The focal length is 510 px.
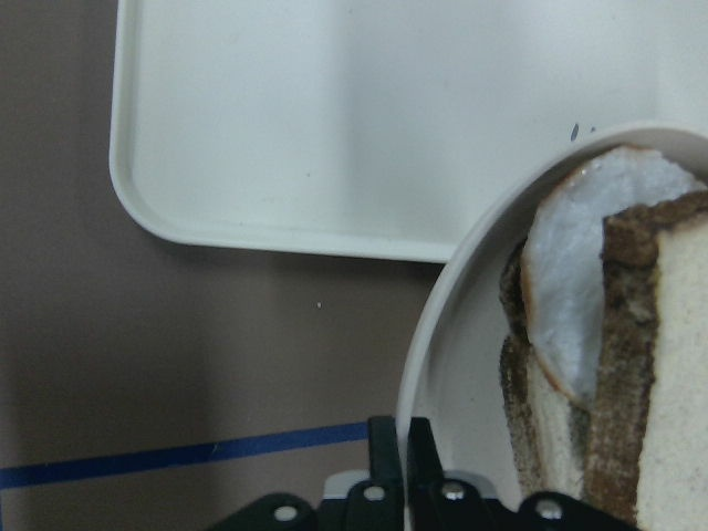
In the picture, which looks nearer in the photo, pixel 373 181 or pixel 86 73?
pixel 86 73

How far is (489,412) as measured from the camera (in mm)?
189

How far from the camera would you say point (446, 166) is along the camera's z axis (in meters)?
0.279

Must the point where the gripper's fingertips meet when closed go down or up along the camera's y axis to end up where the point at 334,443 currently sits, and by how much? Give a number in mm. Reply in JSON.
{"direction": "down", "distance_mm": 38}

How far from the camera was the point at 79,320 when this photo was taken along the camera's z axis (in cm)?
23.7

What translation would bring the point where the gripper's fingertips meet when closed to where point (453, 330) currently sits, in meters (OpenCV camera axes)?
(0.022, -0.035, 0.024)

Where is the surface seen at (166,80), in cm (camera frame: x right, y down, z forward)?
(-8.7, -8.6, 23.4)

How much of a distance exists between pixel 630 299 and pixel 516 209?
0.046m

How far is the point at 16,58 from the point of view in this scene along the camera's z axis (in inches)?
8.60

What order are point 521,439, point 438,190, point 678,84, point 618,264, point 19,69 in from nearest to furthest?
point 618,264, point 521,439, point 19,69, point 438,190, point 678,84

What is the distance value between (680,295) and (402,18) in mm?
189

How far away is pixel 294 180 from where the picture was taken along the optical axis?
256 millimetres

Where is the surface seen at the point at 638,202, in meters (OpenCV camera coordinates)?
(0.091, -0.021, 0.166)

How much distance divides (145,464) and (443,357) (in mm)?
165

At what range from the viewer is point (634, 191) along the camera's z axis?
168 millimetres

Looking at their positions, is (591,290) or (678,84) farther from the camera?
(678,84)

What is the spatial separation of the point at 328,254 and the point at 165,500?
14.8 cm

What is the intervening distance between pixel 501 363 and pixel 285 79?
0.544 feet

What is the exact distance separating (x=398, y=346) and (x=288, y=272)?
0.246 feet

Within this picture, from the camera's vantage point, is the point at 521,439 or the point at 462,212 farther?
the point at 462,212

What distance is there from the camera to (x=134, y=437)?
24.9 centimetres

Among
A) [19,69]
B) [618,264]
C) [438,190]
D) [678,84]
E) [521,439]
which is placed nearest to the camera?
[618,264]

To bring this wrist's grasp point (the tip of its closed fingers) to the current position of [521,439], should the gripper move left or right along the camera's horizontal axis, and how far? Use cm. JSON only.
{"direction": "right", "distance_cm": 4.6}

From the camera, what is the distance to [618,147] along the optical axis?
0.572 ft

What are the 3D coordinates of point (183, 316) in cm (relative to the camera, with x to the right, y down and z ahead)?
(-8.5, 2.4, 25.0)

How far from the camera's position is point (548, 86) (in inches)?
11.48

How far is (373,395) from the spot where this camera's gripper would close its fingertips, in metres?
0.124
